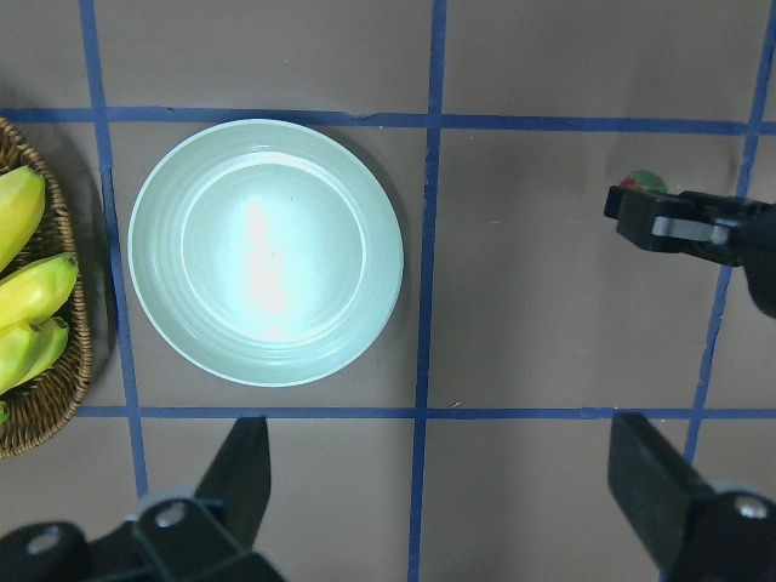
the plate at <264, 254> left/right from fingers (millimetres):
left 117
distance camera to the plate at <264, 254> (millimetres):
425
